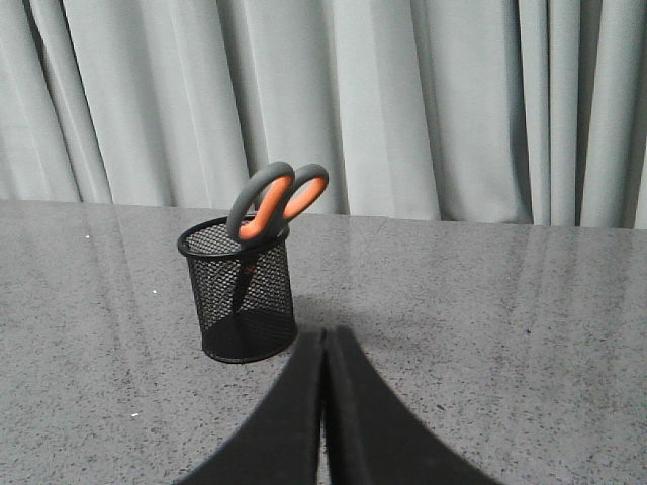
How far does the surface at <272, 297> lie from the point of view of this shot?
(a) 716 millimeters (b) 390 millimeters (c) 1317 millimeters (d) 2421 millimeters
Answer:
b
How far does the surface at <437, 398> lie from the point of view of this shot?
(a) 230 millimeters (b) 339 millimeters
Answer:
b
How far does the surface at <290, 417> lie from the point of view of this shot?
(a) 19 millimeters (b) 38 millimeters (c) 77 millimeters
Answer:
c
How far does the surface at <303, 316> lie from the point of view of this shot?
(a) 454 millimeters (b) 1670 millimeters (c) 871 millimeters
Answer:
a
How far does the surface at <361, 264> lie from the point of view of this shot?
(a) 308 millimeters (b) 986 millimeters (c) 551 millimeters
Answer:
c
